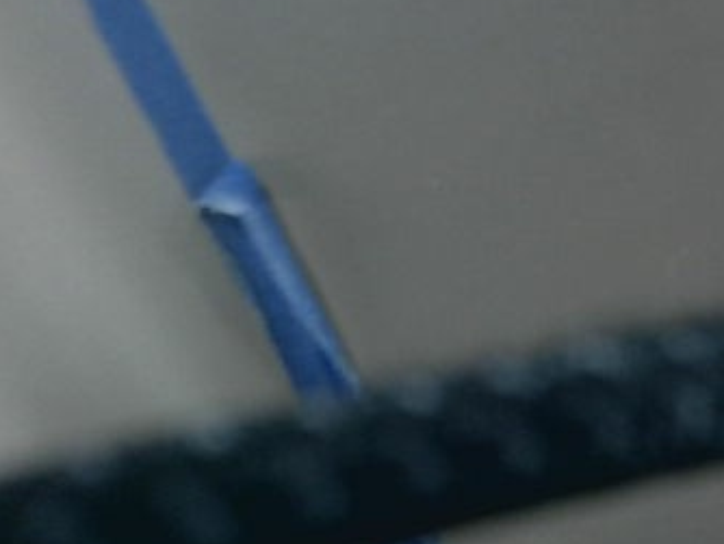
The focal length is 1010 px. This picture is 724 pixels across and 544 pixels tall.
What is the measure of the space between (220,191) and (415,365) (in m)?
0.046

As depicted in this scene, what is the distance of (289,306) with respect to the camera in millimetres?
183

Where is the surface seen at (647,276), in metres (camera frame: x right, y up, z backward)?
(0.051, -0.001, -0.176)

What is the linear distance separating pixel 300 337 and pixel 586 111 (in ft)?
0.211

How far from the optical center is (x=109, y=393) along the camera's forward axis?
0.609 feet

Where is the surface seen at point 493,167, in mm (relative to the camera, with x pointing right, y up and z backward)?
(23, 18, -178)

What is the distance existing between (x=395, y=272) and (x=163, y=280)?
0.042m

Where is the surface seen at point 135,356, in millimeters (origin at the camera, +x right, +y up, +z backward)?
(-41, -15, -185)

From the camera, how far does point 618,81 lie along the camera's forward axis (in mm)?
175

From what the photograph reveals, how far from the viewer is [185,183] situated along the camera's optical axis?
18.3cm

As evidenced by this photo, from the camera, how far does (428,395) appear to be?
18.1 cm

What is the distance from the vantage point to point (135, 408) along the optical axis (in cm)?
18.6

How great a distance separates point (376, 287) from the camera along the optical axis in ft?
0.592

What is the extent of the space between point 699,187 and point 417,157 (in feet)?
0.163

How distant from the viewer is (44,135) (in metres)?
0.184

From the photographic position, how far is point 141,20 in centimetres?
18.1

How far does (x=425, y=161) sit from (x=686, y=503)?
7.8cm

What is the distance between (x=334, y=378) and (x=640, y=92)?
0.242 feet
